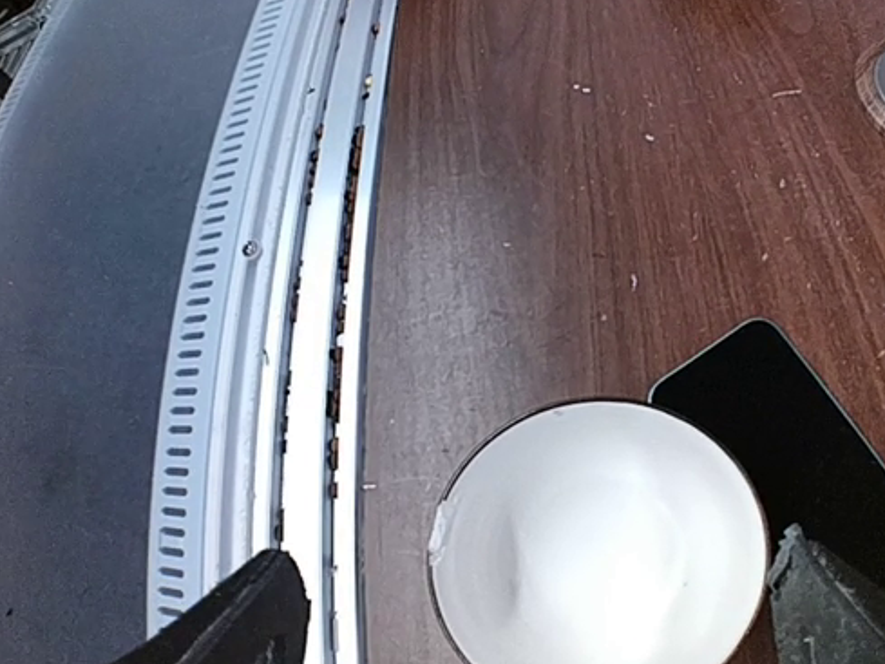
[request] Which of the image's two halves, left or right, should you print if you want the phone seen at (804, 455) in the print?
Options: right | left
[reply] right
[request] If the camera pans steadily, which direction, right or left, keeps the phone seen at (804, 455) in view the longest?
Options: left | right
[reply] right
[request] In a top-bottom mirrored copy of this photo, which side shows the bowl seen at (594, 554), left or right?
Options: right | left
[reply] right
